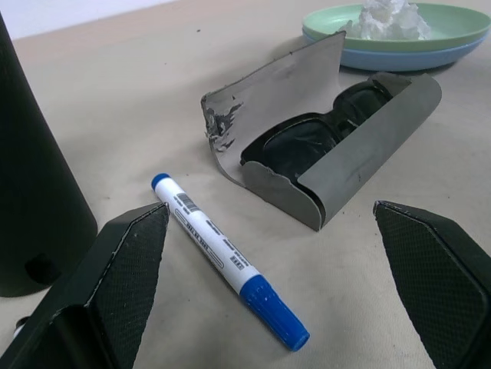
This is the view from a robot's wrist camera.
Q1. Suppose a robot must pull the mint green plate at (456, 26), not push it, so it ends up further off-centre in the image. Which side of the mint green plate at (456, 26) should the gripper hold, left or right?
A1. right

Q2. Does the right half of the photo contain less or more of the mint green plate at (456, 26) than the left half?
A2. more

